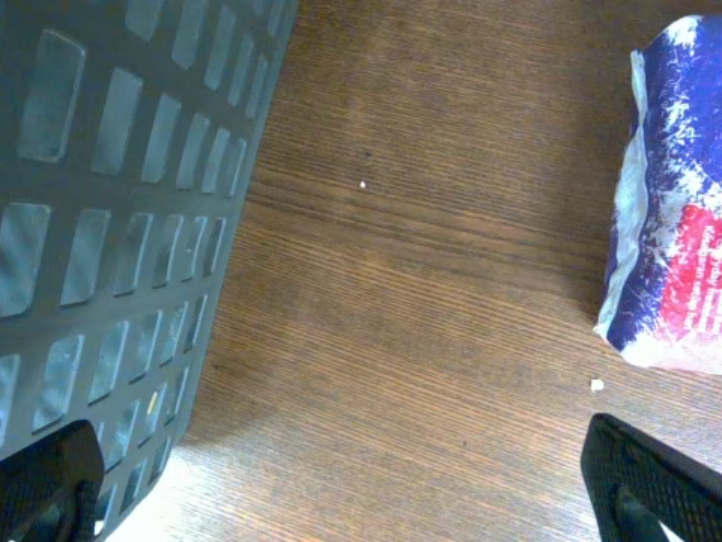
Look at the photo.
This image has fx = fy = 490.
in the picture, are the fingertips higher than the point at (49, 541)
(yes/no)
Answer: yes
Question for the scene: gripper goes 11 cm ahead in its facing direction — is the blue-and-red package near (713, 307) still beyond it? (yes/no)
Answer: no
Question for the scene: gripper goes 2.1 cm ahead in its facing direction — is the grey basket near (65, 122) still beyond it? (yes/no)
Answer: yes
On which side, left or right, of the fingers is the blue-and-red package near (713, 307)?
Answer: right
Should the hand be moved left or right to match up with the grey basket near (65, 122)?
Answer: left
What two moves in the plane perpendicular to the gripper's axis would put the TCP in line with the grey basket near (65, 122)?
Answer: left: 6.4 cm and up: 5.4 cm
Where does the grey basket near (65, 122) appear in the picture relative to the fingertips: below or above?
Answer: above
